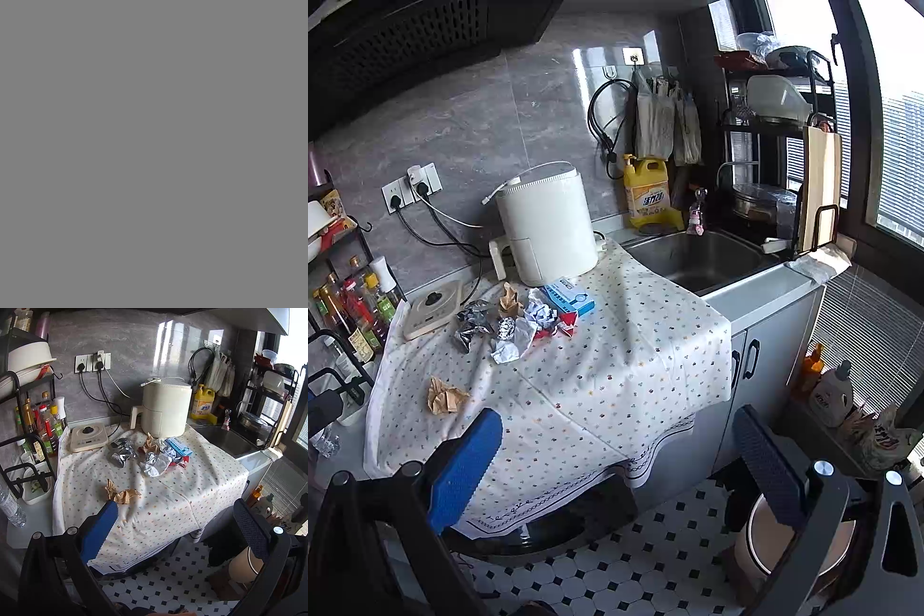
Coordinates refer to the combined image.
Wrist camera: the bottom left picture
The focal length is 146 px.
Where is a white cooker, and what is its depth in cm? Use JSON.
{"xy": [166, 409], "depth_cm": 58.9}
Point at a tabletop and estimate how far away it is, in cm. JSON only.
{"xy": [198, 497], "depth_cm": 43.5}
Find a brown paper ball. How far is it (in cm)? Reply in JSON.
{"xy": [122, 493], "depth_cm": 35.6}
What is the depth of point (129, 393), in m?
0.697
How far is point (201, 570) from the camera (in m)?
0.955
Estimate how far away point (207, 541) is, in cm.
119.0
